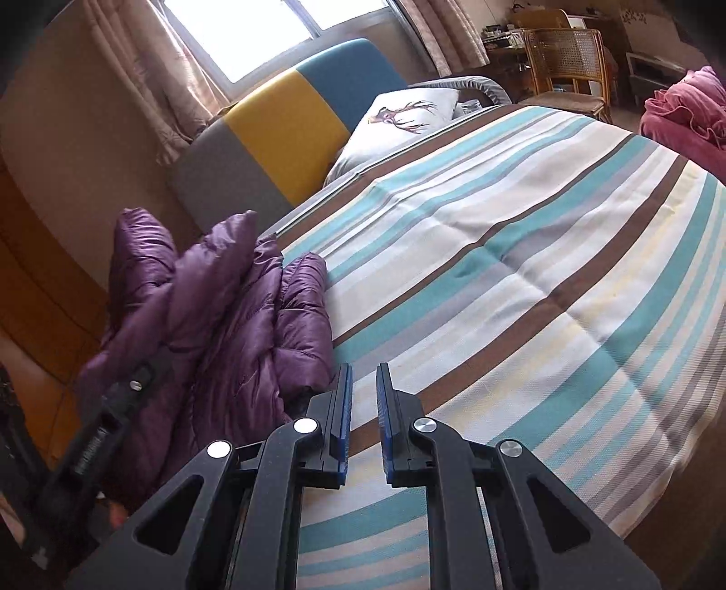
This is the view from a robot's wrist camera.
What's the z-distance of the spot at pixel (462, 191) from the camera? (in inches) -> 10.7 inches
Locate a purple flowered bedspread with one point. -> not in view
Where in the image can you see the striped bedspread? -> (522, 254)
